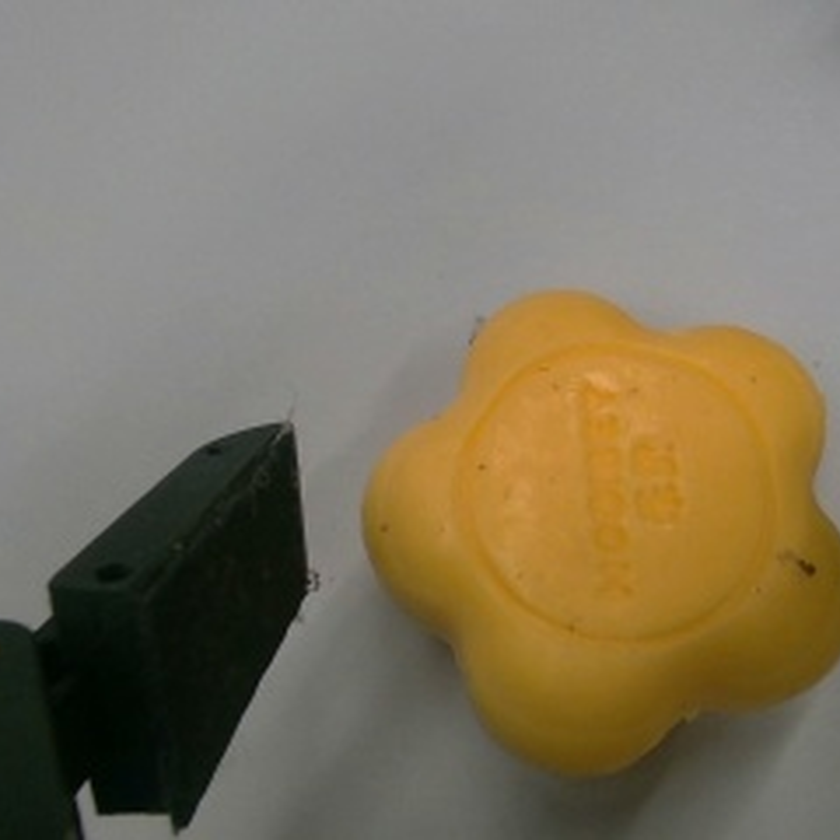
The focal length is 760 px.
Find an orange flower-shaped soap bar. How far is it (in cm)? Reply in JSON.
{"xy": [603, 537], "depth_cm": 9.3}
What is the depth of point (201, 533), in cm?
7.1
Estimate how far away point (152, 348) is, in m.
0.144
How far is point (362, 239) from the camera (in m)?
0.152
